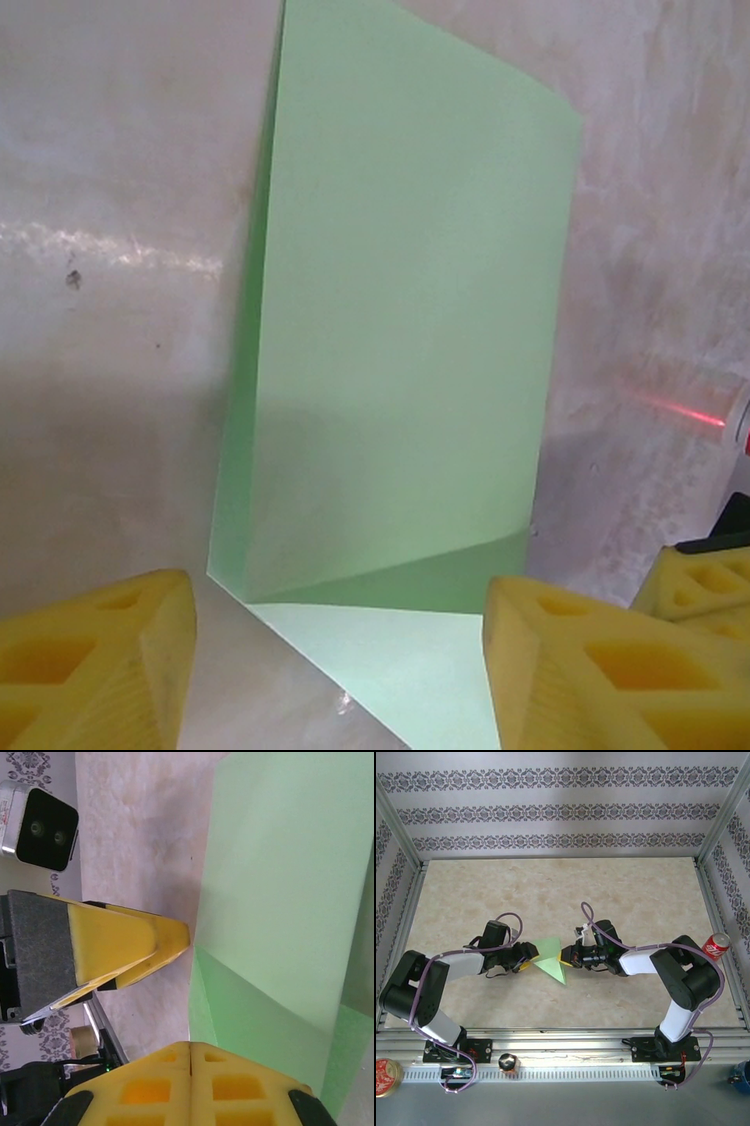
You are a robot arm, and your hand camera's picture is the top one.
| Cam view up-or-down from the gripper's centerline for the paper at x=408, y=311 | up |
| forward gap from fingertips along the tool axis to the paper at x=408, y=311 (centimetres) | 4.5 |
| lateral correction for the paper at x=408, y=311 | right |
